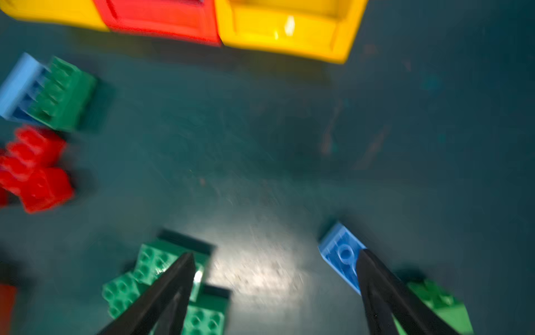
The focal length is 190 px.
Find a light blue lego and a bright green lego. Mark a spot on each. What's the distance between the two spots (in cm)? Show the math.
Light blue lego: pixel (340, 247), depth ≈ 16.8 cm
Bright green lego: pixel (58, 106), depth ≈ 19.7 cm
Gap in the image plane ≈ 31.1 cm
Depth gap = 19.7 − 16.8 = 2.9 cm
Straight-line distance = √(gap in the image plane² + depth gap²) = √(31.1² + 2.9²) = 31.2 cm
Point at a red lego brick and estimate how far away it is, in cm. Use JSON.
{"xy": [47, 190], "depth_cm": 18.9}
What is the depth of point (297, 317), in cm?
18.8
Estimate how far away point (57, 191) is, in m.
0.19
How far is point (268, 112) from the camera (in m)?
0.20
